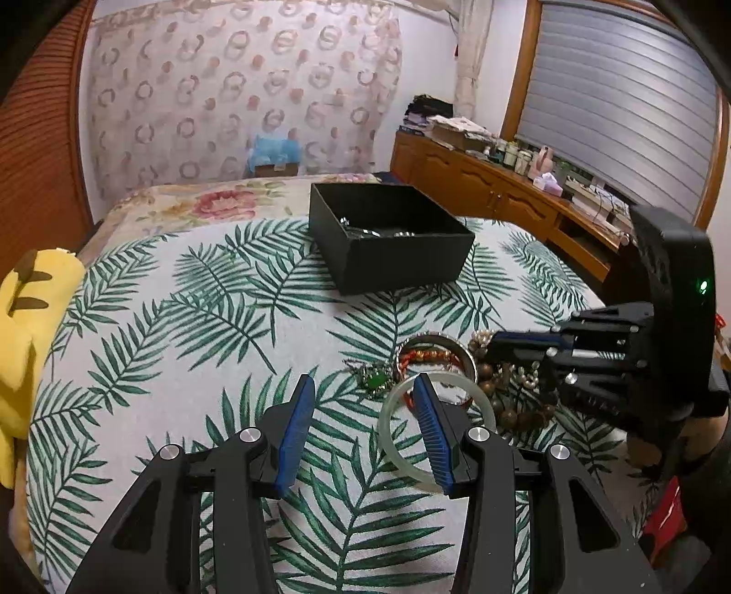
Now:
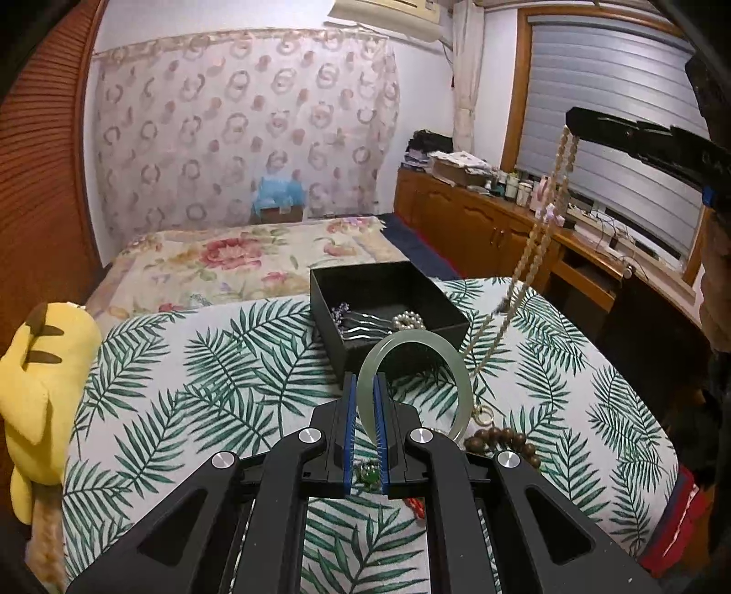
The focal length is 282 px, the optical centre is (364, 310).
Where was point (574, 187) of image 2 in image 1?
[574, 160]
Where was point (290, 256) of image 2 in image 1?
[284, 207]
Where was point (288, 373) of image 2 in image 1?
[284, 280]
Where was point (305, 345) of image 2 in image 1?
[303, 256]
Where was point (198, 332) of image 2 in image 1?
[191, 247]
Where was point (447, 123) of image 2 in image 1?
[449, 90]
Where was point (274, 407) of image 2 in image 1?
[267, 310]
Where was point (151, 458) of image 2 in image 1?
[126, 369]
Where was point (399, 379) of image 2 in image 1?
[401, 289]
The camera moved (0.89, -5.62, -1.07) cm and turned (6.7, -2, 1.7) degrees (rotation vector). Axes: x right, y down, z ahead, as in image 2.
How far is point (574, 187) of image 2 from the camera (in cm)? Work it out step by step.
In image 1: (574, 160)
Lens distortion: too large to triangulate
Depth by eye ~ 123.5 cm
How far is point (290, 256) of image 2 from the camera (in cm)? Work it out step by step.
In image 1: (284, 207)
Lens distortion: too large to triangulate
Depth by eye ~ 108.1 cm
